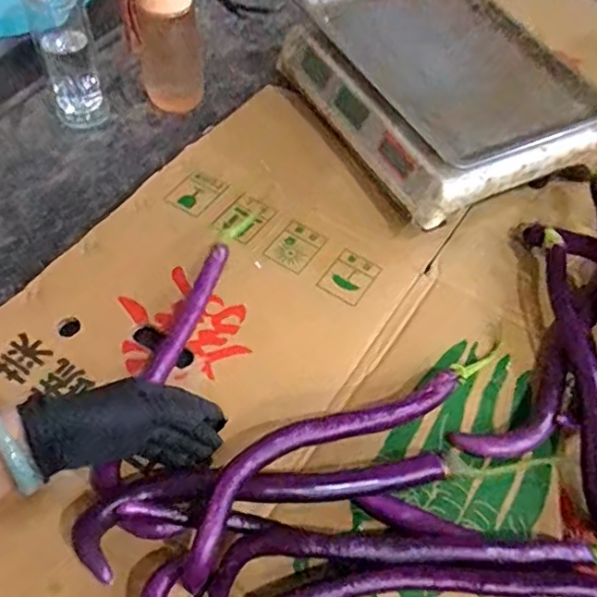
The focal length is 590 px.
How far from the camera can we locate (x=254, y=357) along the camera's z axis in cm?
57.1

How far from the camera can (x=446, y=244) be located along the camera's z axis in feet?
2.21

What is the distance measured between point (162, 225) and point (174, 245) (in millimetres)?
29

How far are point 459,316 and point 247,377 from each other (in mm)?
233

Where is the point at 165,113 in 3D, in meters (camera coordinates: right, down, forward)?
(-0.170, -0.235, 0.794)

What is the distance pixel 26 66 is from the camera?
79.3 centimetres

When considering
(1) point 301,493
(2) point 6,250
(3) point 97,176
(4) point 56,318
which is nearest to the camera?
(1) point 301,493

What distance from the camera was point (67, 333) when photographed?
582 mm

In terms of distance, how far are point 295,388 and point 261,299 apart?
0.348 feet

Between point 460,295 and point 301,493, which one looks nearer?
point 301,493

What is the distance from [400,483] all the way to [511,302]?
0.27m

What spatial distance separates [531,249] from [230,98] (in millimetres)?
434

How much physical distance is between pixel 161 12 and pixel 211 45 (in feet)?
0.66

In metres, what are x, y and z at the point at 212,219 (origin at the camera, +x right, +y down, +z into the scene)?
(-0.096, -0.086, 0.674)

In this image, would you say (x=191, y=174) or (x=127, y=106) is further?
(x=127, y=106)

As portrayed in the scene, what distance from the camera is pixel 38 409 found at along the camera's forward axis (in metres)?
0.42

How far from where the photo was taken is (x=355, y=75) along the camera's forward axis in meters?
0.71

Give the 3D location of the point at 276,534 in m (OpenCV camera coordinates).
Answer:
(-0.017, 0.185, 0.445)

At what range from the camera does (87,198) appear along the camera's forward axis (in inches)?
28.47

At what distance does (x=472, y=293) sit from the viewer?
25.13 inches

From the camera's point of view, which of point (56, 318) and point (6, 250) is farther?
point (6, 250)

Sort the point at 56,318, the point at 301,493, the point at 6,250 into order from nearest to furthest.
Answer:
the point at 301,493, the point at 56,318, the point at 6,250

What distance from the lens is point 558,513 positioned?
1.600ft
